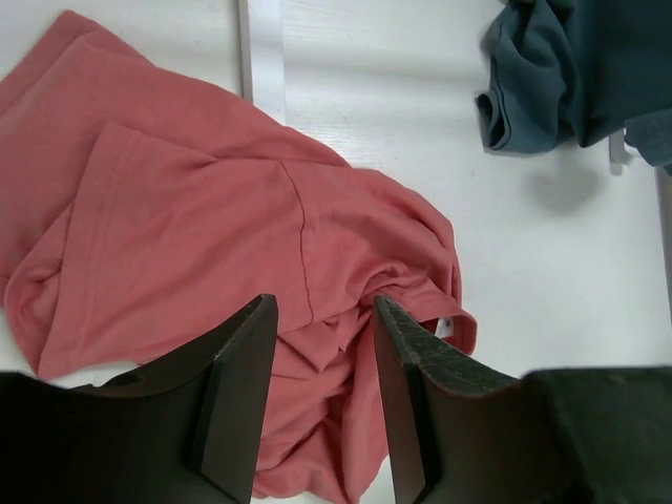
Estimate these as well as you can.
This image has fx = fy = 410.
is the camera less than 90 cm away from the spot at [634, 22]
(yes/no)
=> yes
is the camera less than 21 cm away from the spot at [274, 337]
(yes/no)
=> yes
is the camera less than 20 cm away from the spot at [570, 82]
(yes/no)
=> no
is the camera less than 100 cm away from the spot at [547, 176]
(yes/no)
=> yes
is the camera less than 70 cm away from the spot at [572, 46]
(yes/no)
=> yes
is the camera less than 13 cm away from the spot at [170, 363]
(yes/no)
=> yes
